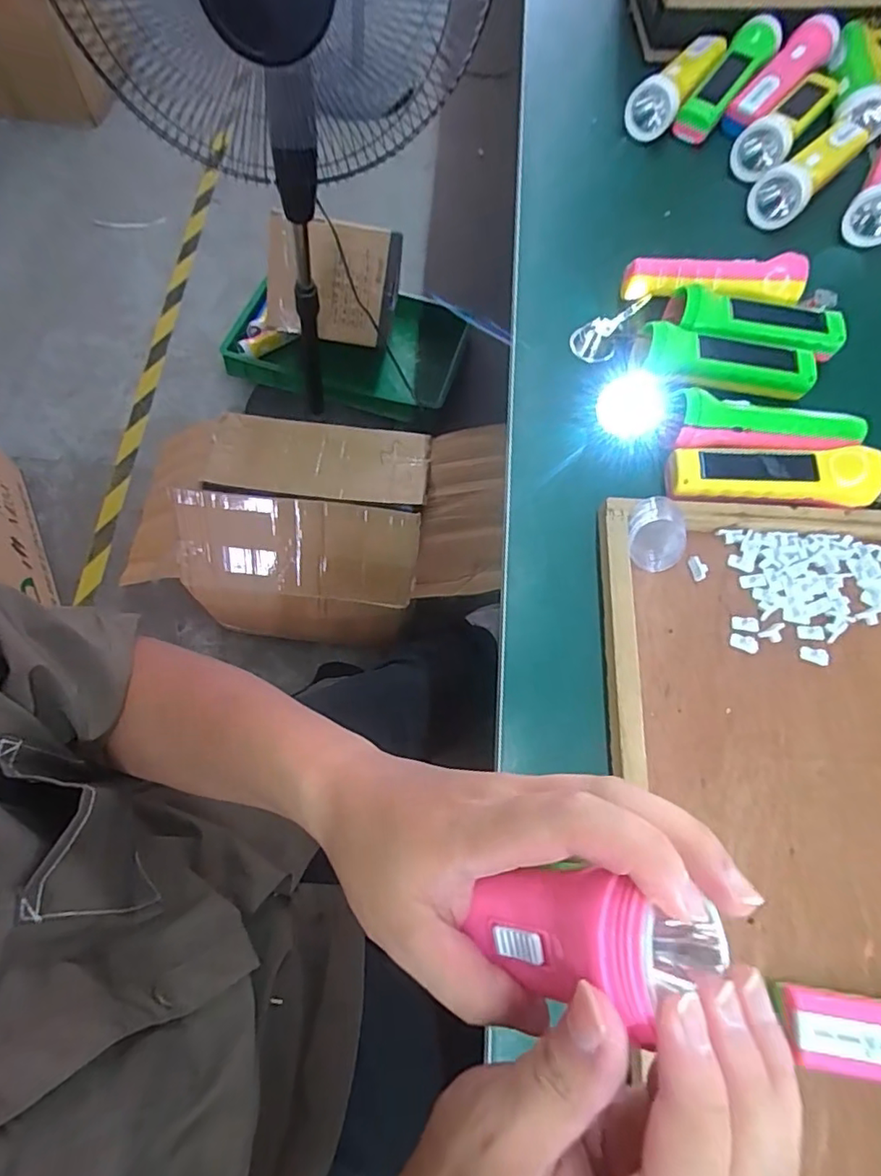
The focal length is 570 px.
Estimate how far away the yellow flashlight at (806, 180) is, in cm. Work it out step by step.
Edges: (853, 121), (752, 225)
Actual size ≈ 15.6 cm
Apparent size = sqrt((853 - 752)^2 + (225 - 121)^2) = 145 px
Distance from the camera = focal length * actual size / apparent size = 570 * 15.6 / 145 = 61.3 cm
